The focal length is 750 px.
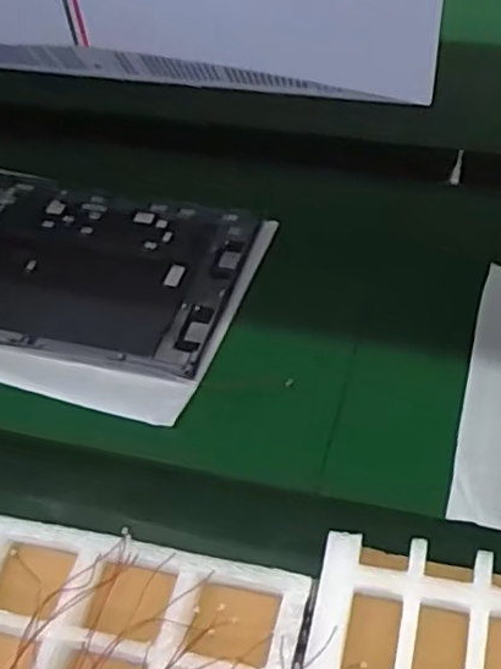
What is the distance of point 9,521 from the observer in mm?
426

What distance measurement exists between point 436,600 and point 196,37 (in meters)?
0.525

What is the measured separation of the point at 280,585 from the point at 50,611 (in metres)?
0.119

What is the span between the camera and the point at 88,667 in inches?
13.98

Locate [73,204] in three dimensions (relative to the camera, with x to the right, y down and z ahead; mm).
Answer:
(-146, -107, 650)

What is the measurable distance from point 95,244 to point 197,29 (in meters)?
0.217

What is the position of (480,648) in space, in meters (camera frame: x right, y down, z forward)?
(0.114, 0.156, 0.349)

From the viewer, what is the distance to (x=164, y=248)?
0.601 metres

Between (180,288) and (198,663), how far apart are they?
292 millimetres

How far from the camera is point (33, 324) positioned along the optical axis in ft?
1.867

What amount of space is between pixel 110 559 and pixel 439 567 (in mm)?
174

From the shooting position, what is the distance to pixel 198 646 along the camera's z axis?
0.366 m

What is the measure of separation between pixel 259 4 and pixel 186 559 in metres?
0.471

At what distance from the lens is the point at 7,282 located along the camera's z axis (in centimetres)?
59.3

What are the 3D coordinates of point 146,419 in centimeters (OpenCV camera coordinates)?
(-6.8, 5.7, 49.8)

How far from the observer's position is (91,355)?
0.539m

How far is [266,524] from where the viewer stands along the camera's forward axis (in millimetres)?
427

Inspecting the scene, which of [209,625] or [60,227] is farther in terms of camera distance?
[60,227]

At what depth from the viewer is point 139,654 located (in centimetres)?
36.0

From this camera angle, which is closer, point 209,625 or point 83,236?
point 209,625
